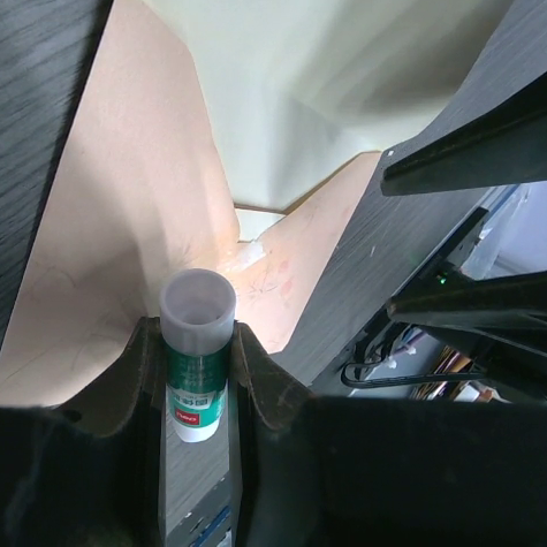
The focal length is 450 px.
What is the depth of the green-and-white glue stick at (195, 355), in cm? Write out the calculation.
Actual size ≈ 1.6 cm
Edges: (168, 355), (228, 355)
Apparent size = 228 − 168 = 60 px
Depth = focal length × actual size / apparent size = 450 × 1.6 / 60 = 12.0 cm
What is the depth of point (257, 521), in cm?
8.0
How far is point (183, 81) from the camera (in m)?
0.109
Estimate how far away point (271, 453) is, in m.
0.063
